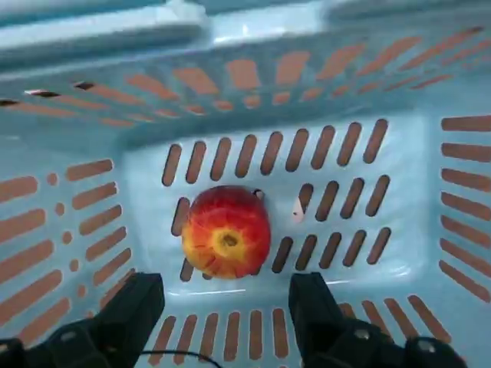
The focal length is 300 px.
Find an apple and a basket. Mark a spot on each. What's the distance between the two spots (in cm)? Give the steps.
Apple: at (225, 228), depth: about 20.4 cm
Basket: at (343, 109), depth: about 24.2 cm
Gap across the image: about 13.1 cm
Depth gap = 24.2 - 20.4 = 3.8 cm
Straight-line distance = sqrt(gap across the image^2 + depth gap^2) = sqrt(13.1^2 + 3.8^2) = 13.6 cm
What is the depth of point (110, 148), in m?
0.238
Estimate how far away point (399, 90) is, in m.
0.215
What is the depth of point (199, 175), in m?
0.260
